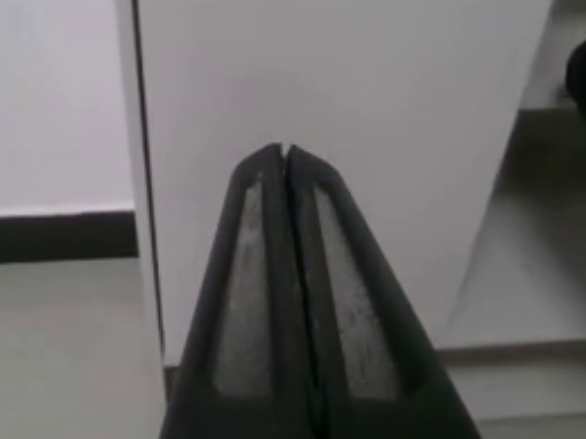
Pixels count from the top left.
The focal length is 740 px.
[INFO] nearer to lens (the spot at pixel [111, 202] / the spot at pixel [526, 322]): The spot at pixel [526, 322]
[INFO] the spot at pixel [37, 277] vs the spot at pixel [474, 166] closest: The spot at pixel [474, 166]
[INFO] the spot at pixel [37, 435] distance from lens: 62 centimetres
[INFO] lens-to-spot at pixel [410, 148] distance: 44 centimetres
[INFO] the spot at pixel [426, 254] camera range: 51 centimetres
